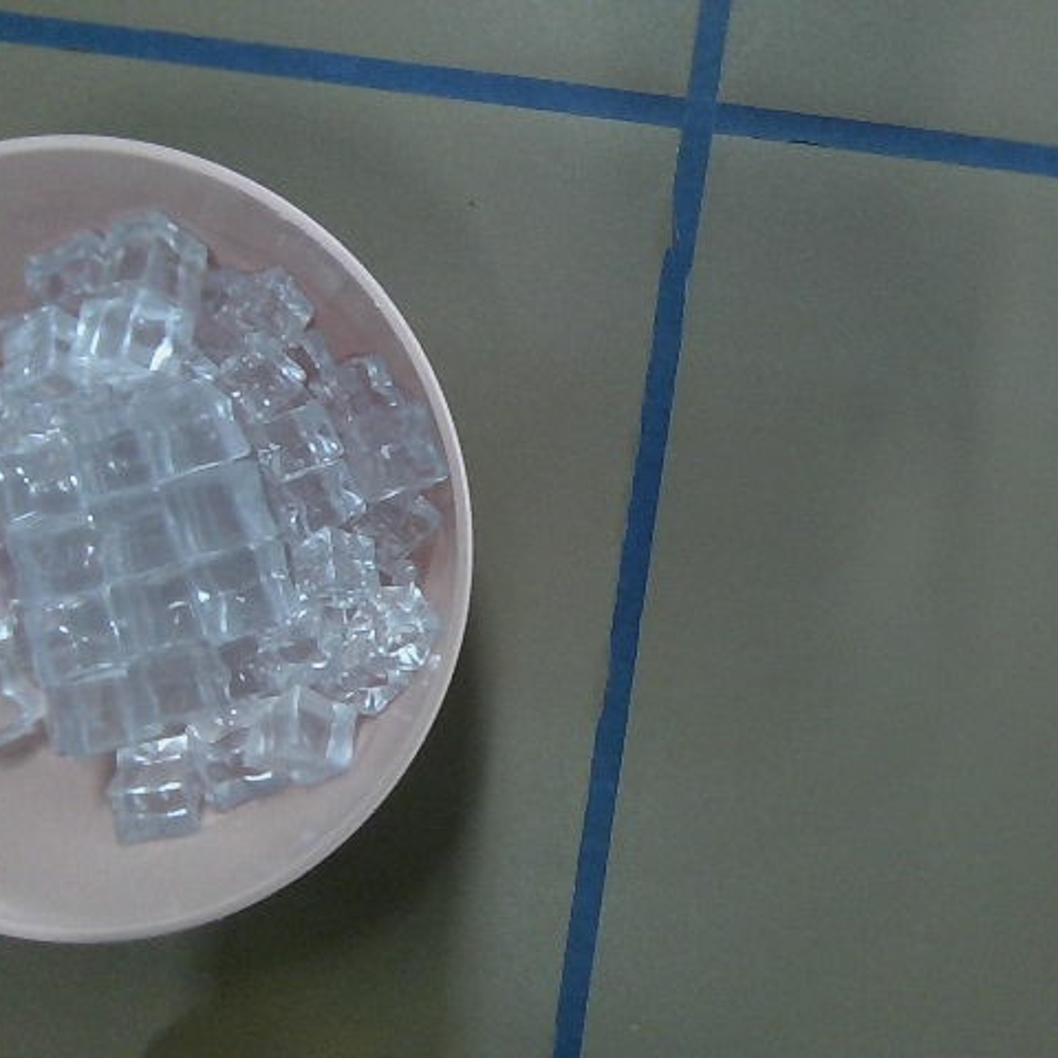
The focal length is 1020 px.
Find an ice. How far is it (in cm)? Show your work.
Position in the image: (153, 792)
Opposite edges: (144, 744), (164, 836)
Apparent size = √((164 - 144)² + (836 - 744)²) = 94 px
Real size ≈ 2.8 cm
Depth = focal length × real size / apparent size = 1020 × 2.8 / 94 = 30.4 cm
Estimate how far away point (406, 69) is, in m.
0.34
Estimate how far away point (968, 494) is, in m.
0.34
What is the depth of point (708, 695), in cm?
34.8
